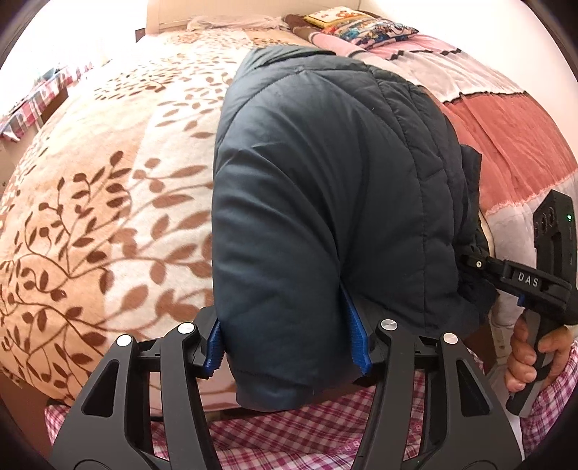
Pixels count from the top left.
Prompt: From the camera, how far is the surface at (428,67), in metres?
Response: It's roughly 0.490 m from the lens.

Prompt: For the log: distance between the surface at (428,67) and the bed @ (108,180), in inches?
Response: Estimated: 36.8 in.

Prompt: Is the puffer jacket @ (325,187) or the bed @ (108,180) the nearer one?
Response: That would be the puffer jacket.

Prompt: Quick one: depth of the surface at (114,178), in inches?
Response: Around 8.2 in.

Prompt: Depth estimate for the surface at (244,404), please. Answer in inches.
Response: Around 3.5 in.

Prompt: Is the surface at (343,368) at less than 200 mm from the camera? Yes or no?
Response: yes

